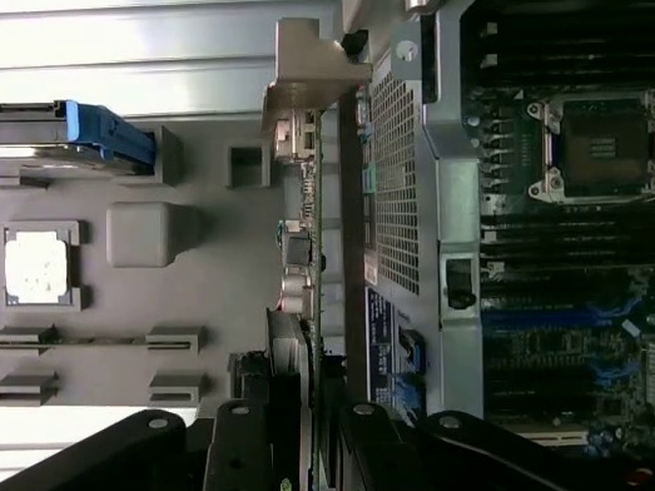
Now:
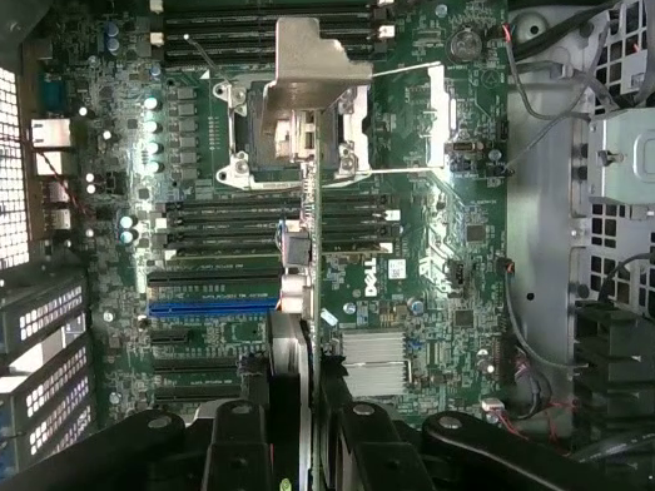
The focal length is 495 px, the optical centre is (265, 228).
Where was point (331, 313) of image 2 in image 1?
[634, 325]
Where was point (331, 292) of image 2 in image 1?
[635, 304]
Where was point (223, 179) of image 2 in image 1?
[535, 194]
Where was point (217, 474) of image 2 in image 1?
on the gripper
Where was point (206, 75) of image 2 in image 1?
[519, 95]
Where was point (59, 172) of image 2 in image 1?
hidden
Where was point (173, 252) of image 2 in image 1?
[501, 264]
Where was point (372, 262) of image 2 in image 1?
out of view
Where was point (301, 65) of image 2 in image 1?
moved
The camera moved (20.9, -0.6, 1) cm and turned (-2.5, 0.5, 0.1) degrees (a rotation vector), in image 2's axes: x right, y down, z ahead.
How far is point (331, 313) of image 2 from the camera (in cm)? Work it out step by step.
In image 1: (634, 325)
Lens distortion: small
With the camera's turn undone = (634, 325) rotated by (2.5, -0.5, -0.1) degrees = (625, 302)
Parallax in x = 625 - 331 = 294 px
Pixels from centre = 625 - 265 = 360 px
Depth = (focal length · move right - pixels from centre · move ahead) / parallax = (495 · 20.9 - 360 · 1) / 294 = (10345.5 - 360) / 294 = 9985.5 / 294 = 34.0 cm
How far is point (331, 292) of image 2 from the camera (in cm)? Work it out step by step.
In image 1: (635, 304)
Lens distortion: small
With the camera's turn undone = (635, 304) rotated by (2.5, -0.5, -0.1) degrees = (626, 281)
Parallax in x = 626 - 331 = 295 px
Pixels from centre = 626 - 265 = 361 px
Depth = (focal length · move right - pixels from centre · move ahead) / parallax = (495 · 20.9 - 361 · 1) / 295 = (10345.5 - 361) / 295 = 9984.5 / 295 = 33.8 cm
